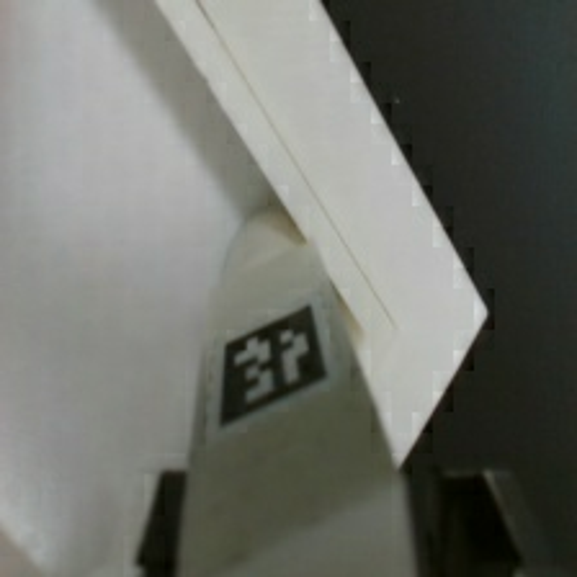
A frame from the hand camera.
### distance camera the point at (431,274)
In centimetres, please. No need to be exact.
12 cm

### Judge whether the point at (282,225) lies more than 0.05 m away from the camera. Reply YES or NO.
YES

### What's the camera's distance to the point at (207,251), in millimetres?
139 mm

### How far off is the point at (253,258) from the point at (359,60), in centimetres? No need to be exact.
5 cm

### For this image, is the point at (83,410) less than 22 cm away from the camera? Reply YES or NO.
YES

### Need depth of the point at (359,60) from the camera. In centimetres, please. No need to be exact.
13 cm

